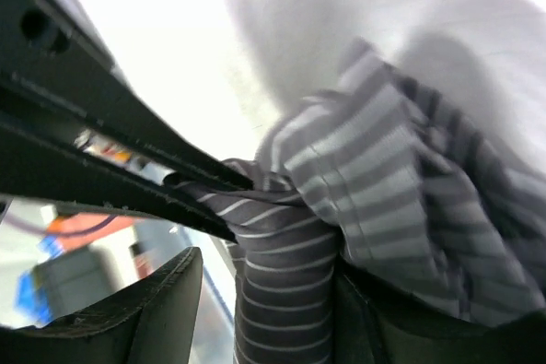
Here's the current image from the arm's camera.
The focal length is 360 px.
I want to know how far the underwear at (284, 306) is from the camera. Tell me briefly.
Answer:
The depth is 116 mm.
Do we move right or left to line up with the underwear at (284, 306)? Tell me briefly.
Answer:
Right, as far as I can tell.
